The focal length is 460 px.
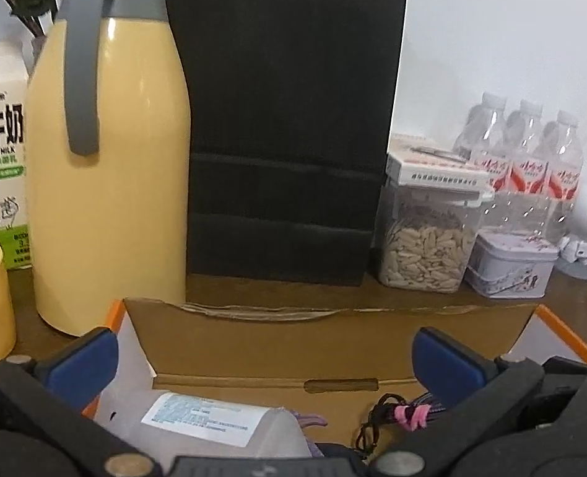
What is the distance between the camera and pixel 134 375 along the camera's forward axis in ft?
0.90

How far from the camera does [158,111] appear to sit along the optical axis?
1.014 ft

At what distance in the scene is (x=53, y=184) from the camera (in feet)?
0.98

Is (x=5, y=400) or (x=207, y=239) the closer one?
(x=5, y=400)

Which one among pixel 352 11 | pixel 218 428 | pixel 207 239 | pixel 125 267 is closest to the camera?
pixel 218 428

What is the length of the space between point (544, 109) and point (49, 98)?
60.7 centimetres

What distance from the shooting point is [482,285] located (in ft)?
1.67

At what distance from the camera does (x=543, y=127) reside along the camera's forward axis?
0.58 metres

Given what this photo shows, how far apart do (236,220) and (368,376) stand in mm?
213

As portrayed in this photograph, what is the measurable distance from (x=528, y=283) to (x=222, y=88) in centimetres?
41.4

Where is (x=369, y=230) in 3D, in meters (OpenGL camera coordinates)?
(0.080, 0.008, -0.480)

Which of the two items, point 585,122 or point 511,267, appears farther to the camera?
point 585,122

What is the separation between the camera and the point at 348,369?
1.108ft

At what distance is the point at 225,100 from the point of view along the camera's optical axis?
435mm

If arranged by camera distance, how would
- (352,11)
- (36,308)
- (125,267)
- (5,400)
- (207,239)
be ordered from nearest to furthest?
(5,400) → (125,267) → (36,308) → (352,11) → (207,239)

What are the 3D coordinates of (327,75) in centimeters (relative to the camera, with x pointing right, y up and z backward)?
(3.4, 15.6, -42.5)

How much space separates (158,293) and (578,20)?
2.135ft

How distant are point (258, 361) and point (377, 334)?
0.09 metres

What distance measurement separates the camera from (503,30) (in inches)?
20.54

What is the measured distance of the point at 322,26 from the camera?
16.06 inches

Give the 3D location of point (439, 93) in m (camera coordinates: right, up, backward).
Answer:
(0.190, 0.184, -0.551)

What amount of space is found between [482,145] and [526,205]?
10.2 cm

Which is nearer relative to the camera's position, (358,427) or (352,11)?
(358,427)
